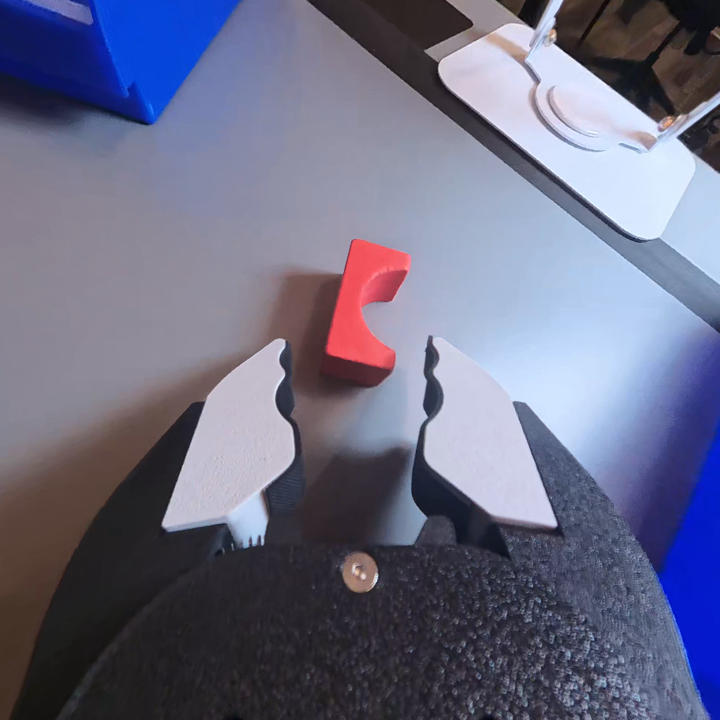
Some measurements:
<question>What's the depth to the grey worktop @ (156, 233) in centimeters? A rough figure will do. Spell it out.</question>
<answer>sixteen centimetres</answer>
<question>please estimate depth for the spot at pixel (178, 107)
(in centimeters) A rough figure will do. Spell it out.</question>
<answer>eighteen centimetres</answer>
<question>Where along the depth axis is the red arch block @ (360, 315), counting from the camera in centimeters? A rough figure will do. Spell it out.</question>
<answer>thirteen centimetres</answer>
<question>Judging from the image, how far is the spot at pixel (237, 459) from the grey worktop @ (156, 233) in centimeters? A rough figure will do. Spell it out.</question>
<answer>fourteen centimetres</answer>
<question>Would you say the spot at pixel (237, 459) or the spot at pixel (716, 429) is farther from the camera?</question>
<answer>the spot at pixel (716, 429)</answer>
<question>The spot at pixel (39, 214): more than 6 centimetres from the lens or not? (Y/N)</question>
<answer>Y</answer>
